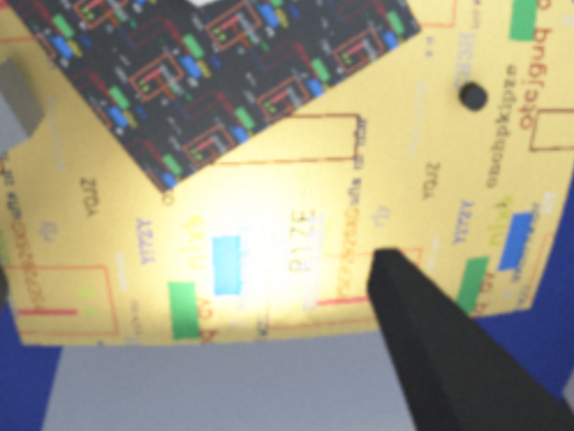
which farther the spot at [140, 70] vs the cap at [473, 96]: the cap at [473, 96]
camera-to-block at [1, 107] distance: 32.9 centimetres
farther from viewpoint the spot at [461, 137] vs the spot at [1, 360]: the spot at [1, 360]
